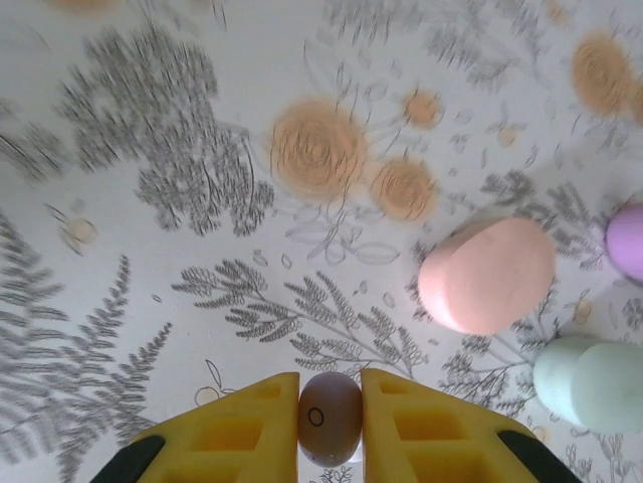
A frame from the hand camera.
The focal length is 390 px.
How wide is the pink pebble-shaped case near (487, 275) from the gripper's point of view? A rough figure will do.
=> approx. 42 mm
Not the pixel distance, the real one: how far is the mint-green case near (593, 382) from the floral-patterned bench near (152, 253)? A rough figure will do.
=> approx. 191 mm
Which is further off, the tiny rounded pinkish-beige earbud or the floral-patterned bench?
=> the floral-patterned bench
